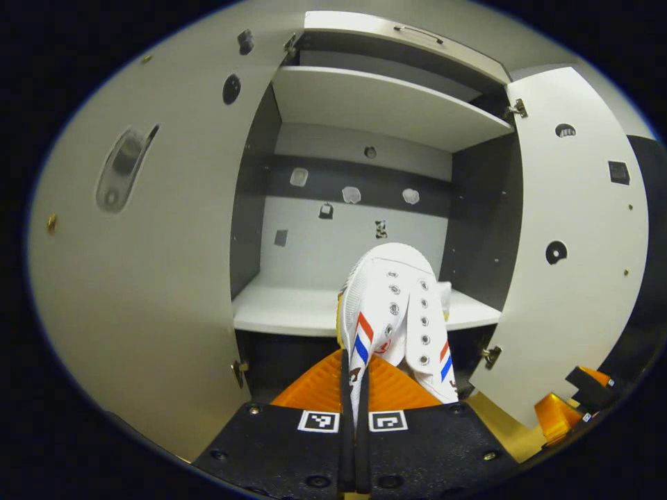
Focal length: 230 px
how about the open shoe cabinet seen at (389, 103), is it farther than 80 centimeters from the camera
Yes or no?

no

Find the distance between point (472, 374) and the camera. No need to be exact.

32 centimeters

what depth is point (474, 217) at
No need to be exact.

42 centimeters

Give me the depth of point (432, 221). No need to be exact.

52 centimeters

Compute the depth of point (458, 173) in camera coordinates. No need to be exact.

48 centimeters

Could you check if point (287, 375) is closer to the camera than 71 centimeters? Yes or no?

yes

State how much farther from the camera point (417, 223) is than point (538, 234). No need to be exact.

28 centimeters

